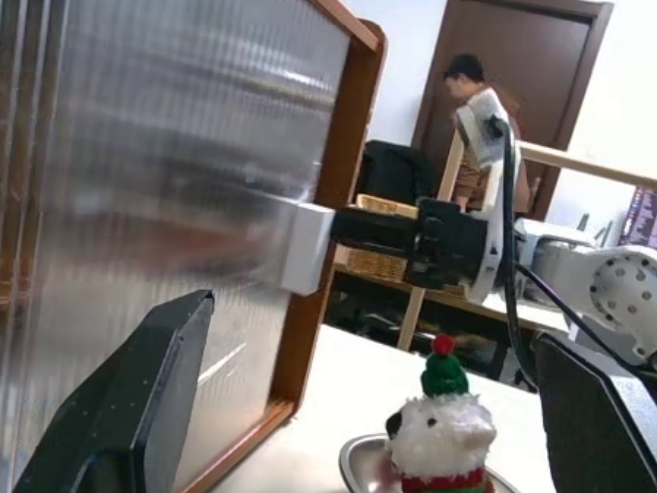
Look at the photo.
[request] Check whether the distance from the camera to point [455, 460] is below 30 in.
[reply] yes
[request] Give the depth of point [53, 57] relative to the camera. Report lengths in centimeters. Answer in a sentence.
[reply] In camera coordinates, point [53, 57] has a depth of 18 cm.
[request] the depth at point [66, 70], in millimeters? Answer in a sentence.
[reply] The z-distance from the camera to point [66, 70] is 186 mm.
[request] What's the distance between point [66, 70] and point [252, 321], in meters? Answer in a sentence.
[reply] Measured point to point, point [66, 70] and point [252, 321] are 0.22 m apart.
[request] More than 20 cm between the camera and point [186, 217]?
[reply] yes
